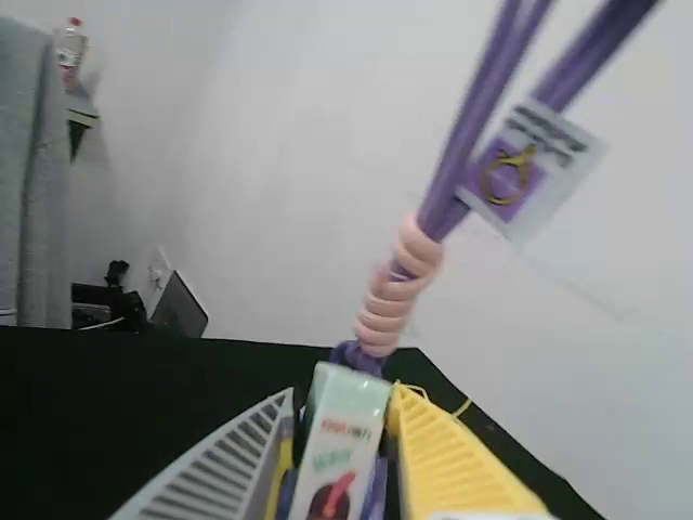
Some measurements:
- What depth does the camera see the small pale-green block at column 343, row 428 at?
- I'd estimate 142 mm.
- Depth to pixel column 613, row 237, please.
- It's 658 mm away.
- Which is at a greater distance from the camera, pixel column 610, row 252 or pixel column 358, row 289?
- Pixel column 358, row 289 is the farther one.
- Need depth of pixel column 668, row 361 from the camera.
- Roughly 610 mm from the viewpoint.
